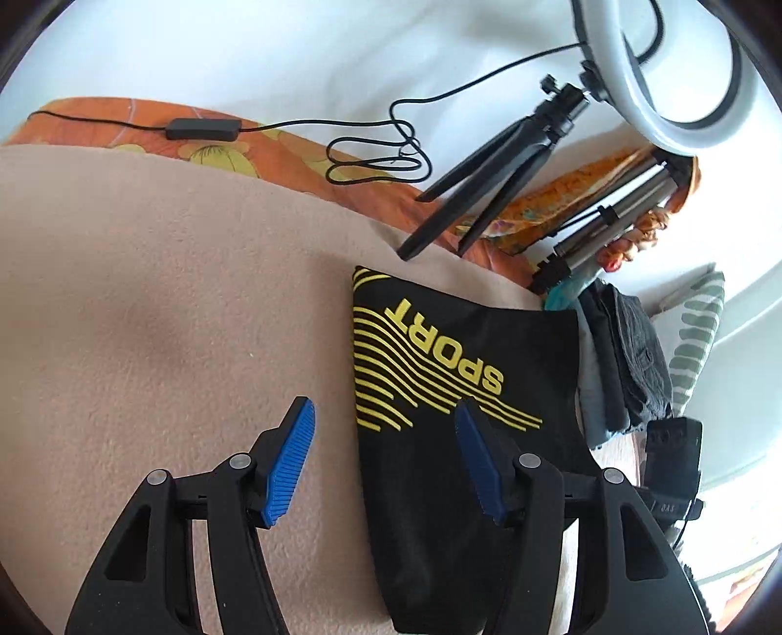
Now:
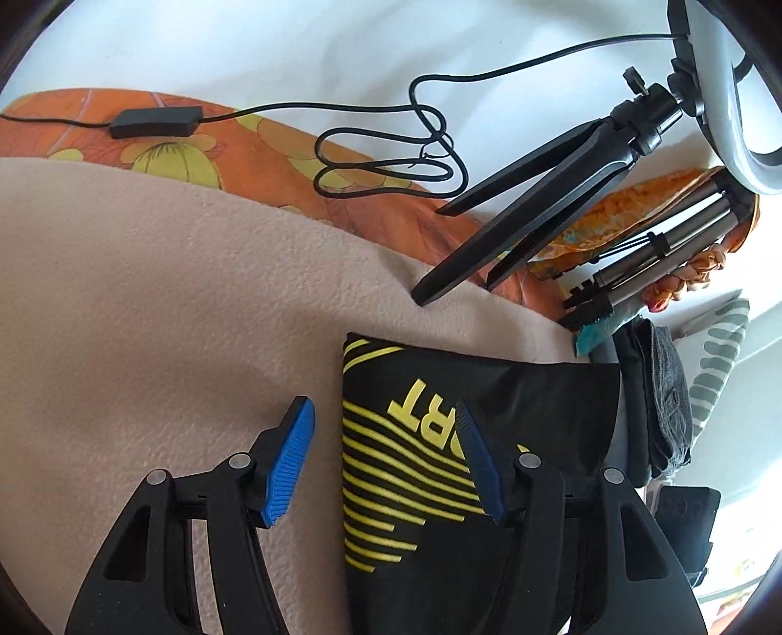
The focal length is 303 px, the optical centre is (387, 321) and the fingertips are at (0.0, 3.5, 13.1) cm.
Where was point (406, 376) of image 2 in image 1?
[397, 295]
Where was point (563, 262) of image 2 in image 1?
[526, 237]
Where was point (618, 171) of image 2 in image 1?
[539, 152]
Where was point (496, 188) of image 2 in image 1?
[455, 178]
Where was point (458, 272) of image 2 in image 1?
[430, 237]
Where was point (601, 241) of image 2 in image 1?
[553, 214]
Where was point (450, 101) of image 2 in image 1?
[419, 117]
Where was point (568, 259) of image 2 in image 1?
[529, 234]
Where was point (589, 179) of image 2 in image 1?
[514, 159]
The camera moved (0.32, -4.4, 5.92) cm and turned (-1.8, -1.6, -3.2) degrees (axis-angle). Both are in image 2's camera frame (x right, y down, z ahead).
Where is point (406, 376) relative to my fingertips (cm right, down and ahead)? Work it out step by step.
Same point in image 1: (397, 295)
Lens distortion: small
Corrected for the turn = (397, 295) rotated by (1.8, 1.6, 3.2) degrees = (407, 286)
Parallax in y = 286 - 376 = -90 px
Pixels from centre = 286 - 321 = -35 px
Depth = (focal length × move down - pixels from centre × move ahead) / parallax = (303 × (-4.4) - (-35) × 5.92) / (-90) = (-1333.2 - (-207.2)) / (-90) = -1126 / (-90) = 12.5 cm
Right of the camera = (x - centre x) × depth / focal length = (406 - 387) × 12.5 / 303 = 0.8 cm
Down from the camera = (y - centre y) × depth / focal length = (376 - 321) × 12.5 / 303 = 2.3 cm
From the fingertips = (right, down, depth) - fingertips = (0.8, 2.3, 12.5) - (0.0, 3.5, 13.1) = (0.8, -1.2, -0.6) cm
Is that point where the fingertips would close? maybe
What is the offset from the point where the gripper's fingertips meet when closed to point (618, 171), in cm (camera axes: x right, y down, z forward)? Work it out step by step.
Same point in image 1: (539, 152)
Lens distortion: too large to triangulate
Depth by eye ≈ 11.3 cm
Right of the camera ≈ 12.5 cm
Down from the camera ≈ -8.1 cm
From the fingertips = (right, down, depth) - fingertips = (12.5, -8.1, 11.3) - (0.0, 3.5, 13.1) = (12.5, -11.6, -1.8) cm
Is that point where the fingertips would close? no
